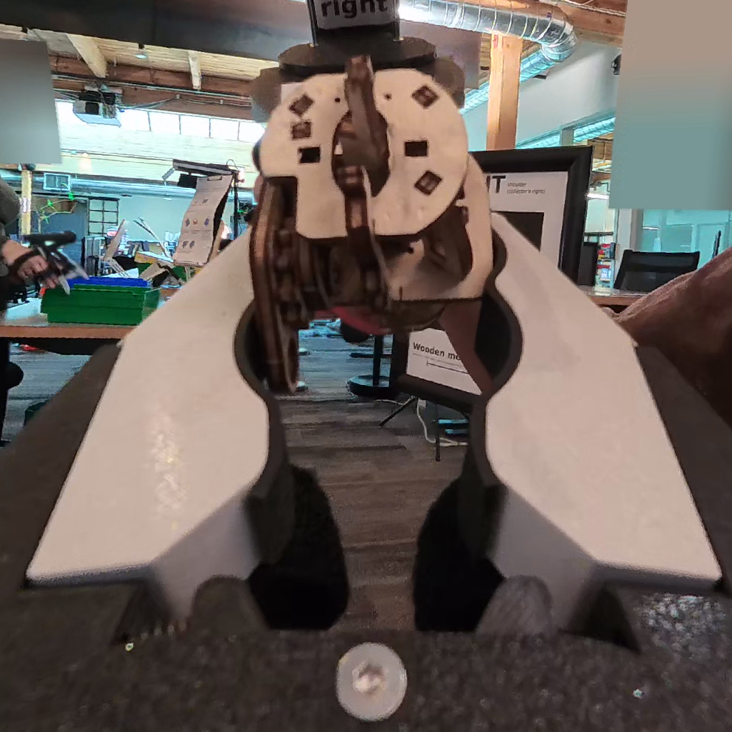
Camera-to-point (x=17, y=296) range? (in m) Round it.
2.0 m.
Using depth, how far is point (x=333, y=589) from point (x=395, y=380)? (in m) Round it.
0.7 m.
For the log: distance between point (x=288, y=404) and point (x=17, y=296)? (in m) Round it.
1.9 m.
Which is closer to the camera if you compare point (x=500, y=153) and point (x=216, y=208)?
Point (x=500, y=153).
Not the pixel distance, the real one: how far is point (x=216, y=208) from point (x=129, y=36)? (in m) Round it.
2.2 m.
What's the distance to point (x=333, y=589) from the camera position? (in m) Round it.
0.1 m.
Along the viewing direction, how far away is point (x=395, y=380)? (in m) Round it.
0.8 m.
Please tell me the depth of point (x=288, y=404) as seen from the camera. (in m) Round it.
3.7 m.
